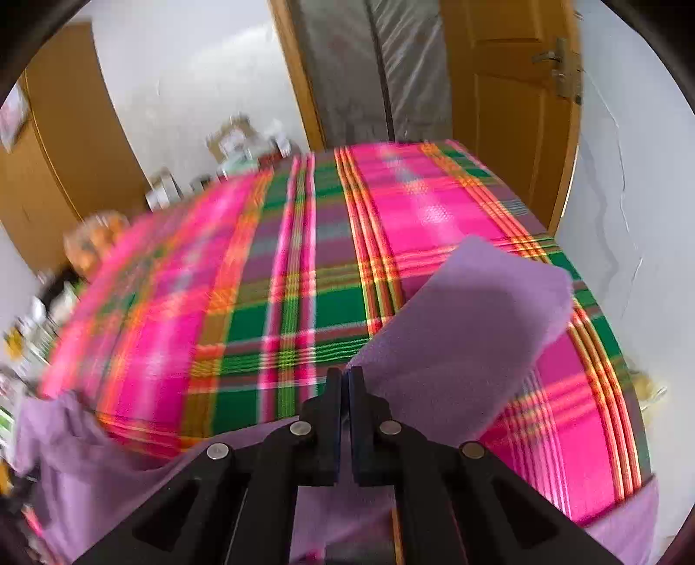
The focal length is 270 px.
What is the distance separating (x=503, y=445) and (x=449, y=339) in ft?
0.235

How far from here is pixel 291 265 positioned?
24.1 cm

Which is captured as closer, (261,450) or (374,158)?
(261,450)

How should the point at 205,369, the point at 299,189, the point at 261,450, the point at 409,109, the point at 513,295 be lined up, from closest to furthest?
1. the point at 261,450
2. the point at 513,295
3. the point at 205,369
4. the point at 299,189
5. the point at 409,109

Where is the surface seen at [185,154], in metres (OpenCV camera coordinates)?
(-0.864, -0.816, 1.097)

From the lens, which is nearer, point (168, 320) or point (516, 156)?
point (168, 320)

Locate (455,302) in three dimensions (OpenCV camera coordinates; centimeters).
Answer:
(7.0, -0.1, 15.8)

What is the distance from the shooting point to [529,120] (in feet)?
1.702

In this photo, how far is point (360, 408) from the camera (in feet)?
0.292

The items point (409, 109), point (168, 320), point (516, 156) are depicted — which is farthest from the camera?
point (409, 109)

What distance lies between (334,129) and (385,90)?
40.1cm

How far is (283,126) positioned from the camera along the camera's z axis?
3.616 ft

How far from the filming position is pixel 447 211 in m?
0.251

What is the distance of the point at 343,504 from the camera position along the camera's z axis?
0.100m

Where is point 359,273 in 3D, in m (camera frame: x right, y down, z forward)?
(0.012, -0.026, 0.217)

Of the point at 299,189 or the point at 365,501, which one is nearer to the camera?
the point at 365,501

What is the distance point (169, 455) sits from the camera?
0.143 metres

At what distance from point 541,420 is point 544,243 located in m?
0.170

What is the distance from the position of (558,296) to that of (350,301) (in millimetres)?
155

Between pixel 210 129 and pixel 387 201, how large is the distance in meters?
1.316

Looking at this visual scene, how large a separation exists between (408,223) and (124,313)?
1.194 ft

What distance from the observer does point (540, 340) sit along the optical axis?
132 mm

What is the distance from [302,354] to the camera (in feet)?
0.587
